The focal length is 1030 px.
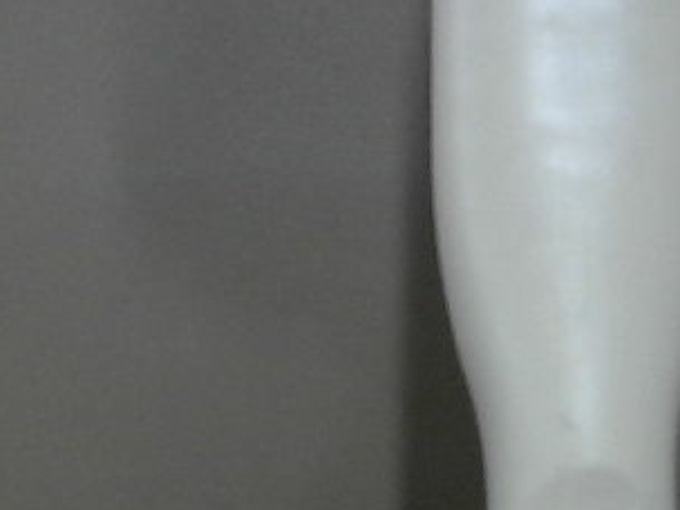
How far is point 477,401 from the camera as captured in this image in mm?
126

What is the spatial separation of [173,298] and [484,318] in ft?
0.596

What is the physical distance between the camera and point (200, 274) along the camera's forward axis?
0.291 metres

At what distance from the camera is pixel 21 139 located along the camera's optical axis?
0.300 meters

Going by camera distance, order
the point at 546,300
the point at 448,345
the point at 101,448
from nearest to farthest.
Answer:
the point at 546,300 → the point at 448,345 → the point at 101,448

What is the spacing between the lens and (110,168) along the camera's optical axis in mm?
295

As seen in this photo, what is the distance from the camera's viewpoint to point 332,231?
282mm

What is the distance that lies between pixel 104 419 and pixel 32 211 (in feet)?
0.200

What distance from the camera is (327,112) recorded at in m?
0.281

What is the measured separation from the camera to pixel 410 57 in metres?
0.275

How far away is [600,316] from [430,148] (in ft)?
0.537

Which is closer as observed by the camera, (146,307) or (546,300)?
(546,300)

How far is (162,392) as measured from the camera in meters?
0.295

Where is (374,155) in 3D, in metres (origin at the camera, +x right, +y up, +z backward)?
(0.009, 0.027, -0.279)

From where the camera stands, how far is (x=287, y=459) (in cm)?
28.8

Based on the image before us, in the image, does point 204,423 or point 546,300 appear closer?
point 546,300

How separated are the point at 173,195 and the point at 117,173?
0.67 inches

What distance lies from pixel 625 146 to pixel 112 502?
0.220 m

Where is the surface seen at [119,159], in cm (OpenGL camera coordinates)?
(-6.0, 2.6, -29.4)

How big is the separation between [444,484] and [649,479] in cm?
16.5

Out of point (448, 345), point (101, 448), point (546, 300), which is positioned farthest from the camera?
point (101, 448)

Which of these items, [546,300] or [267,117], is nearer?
[546,300]

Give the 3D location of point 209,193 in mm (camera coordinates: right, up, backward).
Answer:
(-35, 17, -289)
